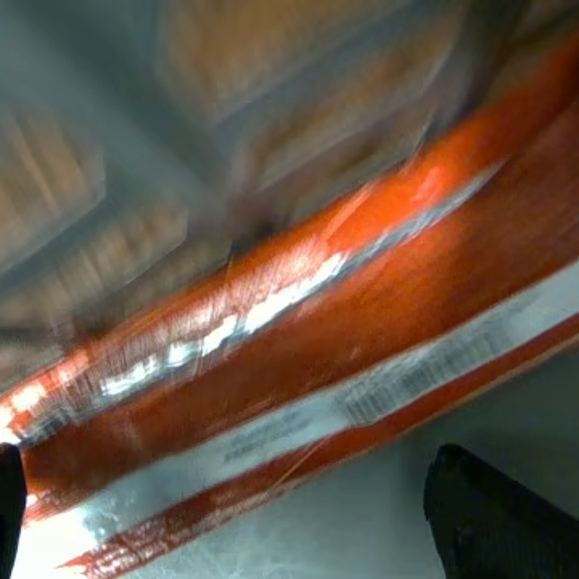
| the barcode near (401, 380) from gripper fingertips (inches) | 1.5 |
